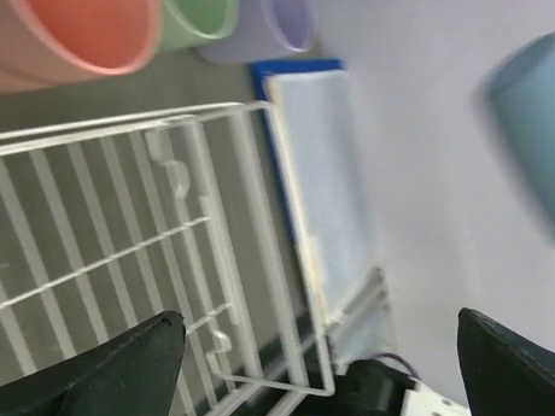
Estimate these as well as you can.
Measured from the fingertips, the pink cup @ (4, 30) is 0.212m away.
